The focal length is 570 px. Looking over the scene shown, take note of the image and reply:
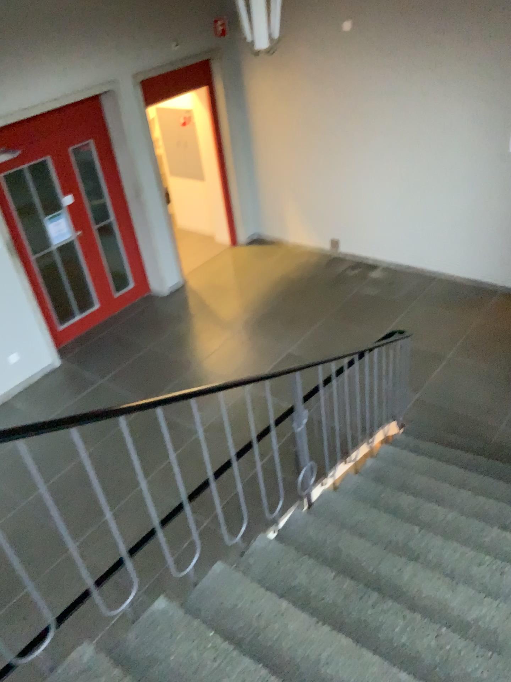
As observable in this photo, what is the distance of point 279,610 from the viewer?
6.97ft

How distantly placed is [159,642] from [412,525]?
1597mm

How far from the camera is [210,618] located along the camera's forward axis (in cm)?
217

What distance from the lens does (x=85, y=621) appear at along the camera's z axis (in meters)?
2.88

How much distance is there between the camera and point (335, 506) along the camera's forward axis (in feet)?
10.1

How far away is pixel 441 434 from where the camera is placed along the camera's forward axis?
443 centimetres

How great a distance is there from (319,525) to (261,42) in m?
3.37

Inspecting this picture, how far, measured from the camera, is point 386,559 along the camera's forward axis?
8.71 feet

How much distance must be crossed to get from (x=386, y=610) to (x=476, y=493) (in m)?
1.47

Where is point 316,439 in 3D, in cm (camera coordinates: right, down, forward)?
(47, 80, 432)

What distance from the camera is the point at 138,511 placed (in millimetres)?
4180

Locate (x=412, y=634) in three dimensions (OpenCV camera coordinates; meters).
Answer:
(0.60, 1.14, 2.16)

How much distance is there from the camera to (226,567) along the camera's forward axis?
2.39 meters

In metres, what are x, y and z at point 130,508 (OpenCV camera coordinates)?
(-0.90, 1.28, 4.16)

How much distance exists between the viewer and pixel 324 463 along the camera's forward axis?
4020 millimetres

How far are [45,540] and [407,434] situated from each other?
107 inches
